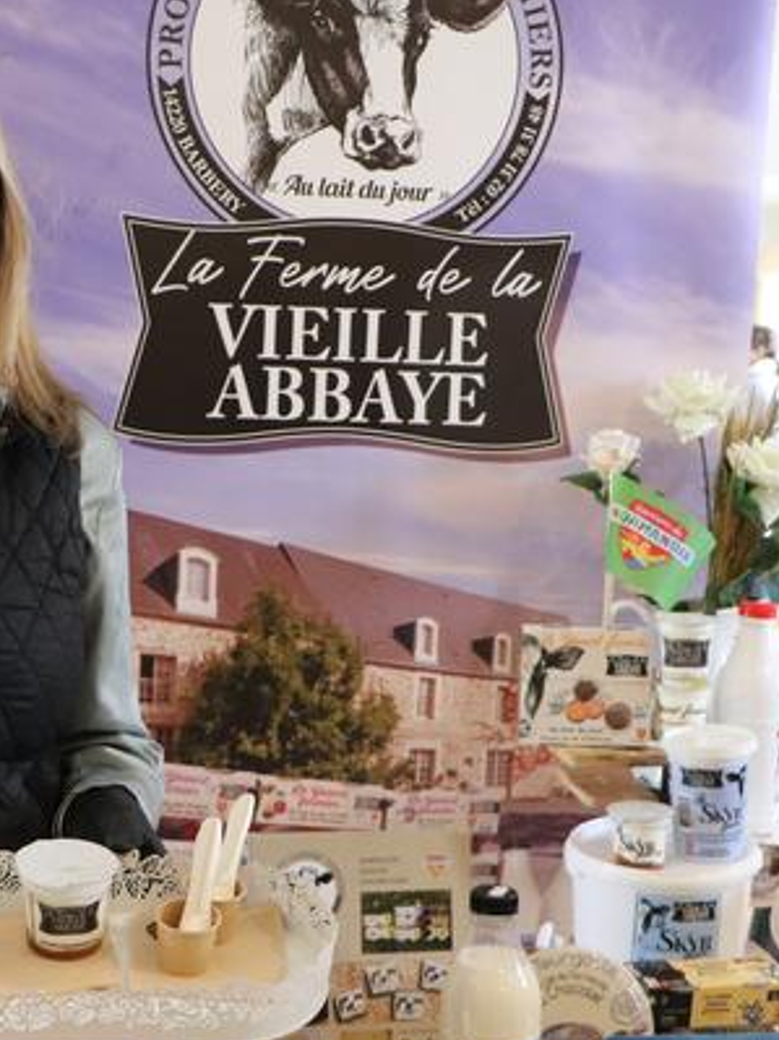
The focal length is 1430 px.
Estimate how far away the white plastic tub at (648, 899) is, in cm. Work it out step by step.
Opposite edges: (563, 865), (759, 865)
Real size ~ 22.4 cm
Apparent size = 759 - 563 = 196 px
Depth = focal length * real size / apparent size = 1430 * 22.4 / 196 = 163.4 cm
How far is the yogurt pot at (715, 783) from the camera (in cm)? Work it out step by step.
Opposite edges: (709, 723), (709, 862)
Real size ~ 16.2 cm
Apparent size = 862 - 723 = 139 px
Depth = focal length * real size / apparent size = 1430 * 16.2 / 139 = 166.7 cm
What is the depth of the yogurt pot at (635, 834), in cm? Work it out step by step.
Opposite edges: (638, 800), (638, 868)
Real size ~ 7.8 cm
Apparent size = 868 - 800 = 68 px
Depth = focal length * real size / apparent size = 1430 * 7.8 / 68 = 164.0 cm
